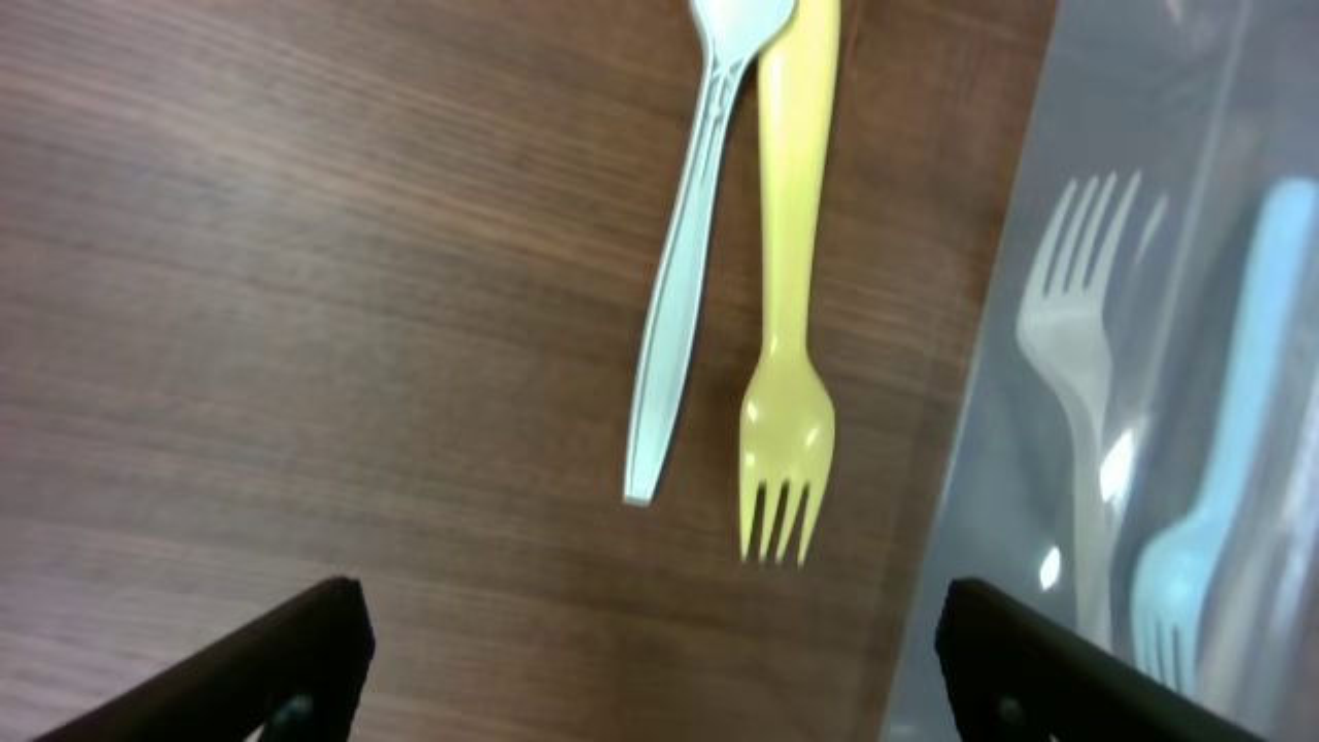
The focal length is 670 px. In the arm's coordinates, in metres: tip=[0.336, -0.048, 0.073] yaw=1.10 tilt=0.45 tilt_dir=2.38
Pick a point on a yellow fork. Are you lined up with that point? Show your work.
Yellow fork: at (786, 405)
Where the gripper would land: (613, 488)
Offset right in the image ≈ 0.045 m
Offset up in the image ≈ 0.023 m
Image right, in the arm's axes = (cos(yaw), sin(yaw)) = (cos(1.10), sin(1.10)) = (0.454, 0.891)
Image up, in the arm's axes = (-sin(yaw), cos(yaw)) = (-0.891, 0.454)
Move = offset right × image right + offset up × image up = 0.045 × (0.454, 0.891) + 0.023 × (-0.891, 0.454) = (0.000, 0.051) m
Goal = tip + move = (0.336, -0.048) + (0.000, 0.051) = (0.336, 0.003) m
Length of the move = √(0.000² + 0.051²) = 0.051 m
Lined up (within 0.02 m)? 0.051 ≥ 0.02, so no
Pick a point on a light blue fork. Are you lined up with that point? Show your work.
Light blue fork: at (1179, 559)
Where the gripper would land: (613, 488)
Offset right in the image ≈ 0.175 m
Offset up in the image ≈ -0.026 m
Image right, in the arm's axes = (cos(yaw), sin(yaw)) = (cos(1.10), sin(1.10)) = (0.454, 0.891)
Image up, in the arm's axes = (-sin(yaw), cos(yaw)) = (-0.891, 0.454)
Move = offset right × image right + offset up × image up = 0.175 × (0.454, 0.891) + (-0.026) × (-0.891, 0.454) = (0.103, 0.144) m
Goal = tip + move = (0.336, -0.048) + (0.103, 0.144) = (0.439, 0.096) m
Length of the move = √(0.103² + 0.144²) = 0.177 m
Lined up (within 0.02 m)? 0.177 ≥ 0.02, so no
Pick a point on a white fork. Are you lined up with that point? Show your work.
White fork: at (1060, 318)
Where the gripper would land: (613, 488)
Offset right in the image ≈ 0.131 m
Offset up in the image ≈ 0.047 m
Image right, in the arm's axes = (cos(yaw), sin(yaw)) = (cos(1.10), sin(1.10)) = (0.454, 0.891)
Image up, in the arm's axes = (-sin(yaw), cos(yaw)) = (-0.891, 0.454)
Move = offset right × image right + offset up × image up = 0.131 × (0.454, 0.891) + 0.047 × (-0.891, 0.454) = (0.018, 0.138) m
Goal = tip + move = (0.336, -0.048) + (0.018, 0.138) = (0.354, 0.090) m
Length of the move = √(0.018² + 0.138²) = 0.139 m
Lined up (within 0.02 m)? 0.139 ≥ 0.02, so no
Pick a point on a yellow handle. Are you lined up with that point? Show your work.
Yellow handle: at (798, 60)
Where the gripper would land: (613, 488)
Offset right in the image ≈ 0.048 m
Offset up in the image ≈ 0.113 m
Image right, in the arm's axes = (cos(yaw), sin(yaw)) = (cos(1.10), sin(1.10)) = (0.454, 0.891)
Image up, in the arm's axes = (-sin(yaw), cos(yaw)) = (-0.891, 0.454)
Move = offset right × image right + offset up × image up = 0.048 × (0.454, 0.891) + 0.113 × (-0.891, 0.454) = (-0.079, 0.094) m
Goal = tip + move = (0.336, -0.048) + (-0.079, 0.094) = (0.257, 0.046) m
Length of the move = √((-0.079)² + 0.094²) = 0.123 m
Lined up (within 0.02 m)? 0.123 ≥ 0.02, so no
